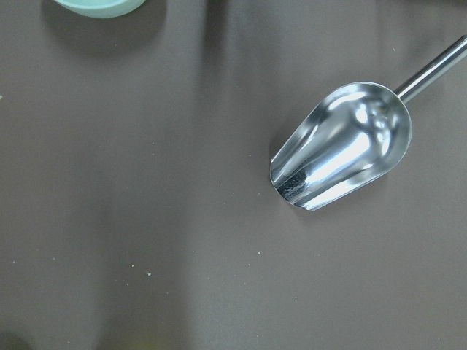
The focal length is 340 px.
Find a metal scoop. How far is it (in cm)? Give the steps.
Pixel: (343, 145)
Endpoints: (354, 82), (398, 163)
Size in the image = √((398 − 354)² + (163 − 82)²) = 92 px
Real size ≈ 9.1 cm
Distance from the camera = focal length × real size / size in the image = 340 × 9.1 / 92 = 33.6 cm
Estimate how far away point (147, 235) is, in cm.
35.6
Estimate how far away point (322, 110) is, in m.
0.339
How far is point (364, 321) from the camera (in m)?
0.361
